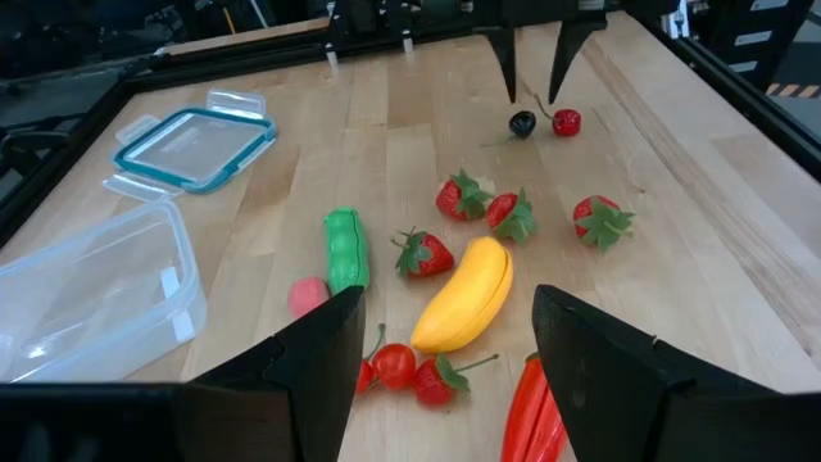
Input: Is the strawberry at column 603, row 222's width under 2 cm? Reply YES or NO.
Output: NO
Input: I'm curious how wide the yellow banana at column 463, row 308 is.
Output: 3.4 cm
Input: How distant is the green pea pod at column 349, row 271 from the strawberry at column 603, row 222?
Output: 17.5 cm
Input: How long is the yellow banana at column 463, row 308 in reality?
Output: 8.1 cm
Input: Could you check which is nearer to the camera, the strawberry at column 603, row 222 or the red chili pepper at column 534, row 430?
Output: the red chili pepper
Input: Which of the yellow banana at column 463, row 308 and the green pea pod at column 349, row 271 is at the front, depth-wise?
Output: the yellow banana
